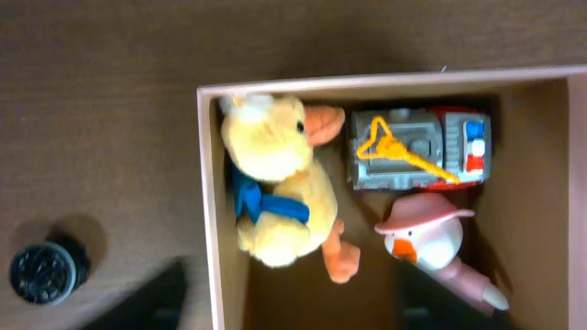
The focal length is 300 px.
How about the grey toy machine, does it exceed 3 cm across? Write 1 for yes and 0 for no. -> 1
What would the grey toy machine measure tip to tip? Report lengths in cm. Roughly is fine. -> 8
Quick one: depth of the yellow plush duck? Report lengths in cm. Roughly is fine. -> 15
